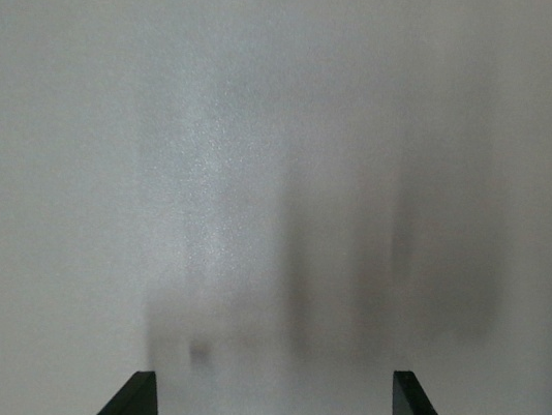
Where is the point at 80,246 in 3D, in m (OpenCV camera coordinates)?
(-0.087, 0.018, 0.182)

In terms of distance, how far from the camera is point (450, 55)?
17.3 cm

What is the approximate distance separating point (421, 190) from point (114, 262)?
0.459 ft

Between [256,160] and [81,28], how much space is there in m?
0.094

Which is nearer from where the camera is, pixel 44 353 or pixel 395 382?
pixel 395 382

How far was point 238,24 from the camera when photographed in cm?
17.7

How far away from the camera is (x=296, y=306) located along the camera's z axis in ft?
0.584

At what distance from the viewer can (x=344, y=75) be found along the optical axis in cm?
17.5

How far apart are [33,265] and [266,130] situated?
0.392ft

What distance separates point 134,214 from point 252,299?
0.211ft

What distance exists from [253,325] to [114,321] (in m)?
0.063

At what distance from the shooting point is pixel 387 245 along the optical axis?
175 millimetres

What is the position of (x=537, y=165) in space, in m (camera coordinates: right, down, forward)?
(0.117, -0.019, 0.172)

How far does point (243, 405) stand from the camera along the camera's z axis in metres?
0.180

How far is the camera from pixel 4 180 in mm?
183

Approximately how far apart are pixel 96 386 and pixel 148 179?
0.097 meters

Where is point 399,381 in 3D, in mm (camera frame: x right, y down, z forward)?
(43, 60, 134)

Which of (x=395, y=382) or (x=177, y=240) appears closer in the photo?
(x=395, y=382)

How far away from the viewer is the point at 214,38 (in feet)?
0.584

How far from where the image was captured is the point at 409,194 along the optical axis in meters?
0.174

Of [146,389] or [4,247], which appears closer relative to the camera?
[146,389]
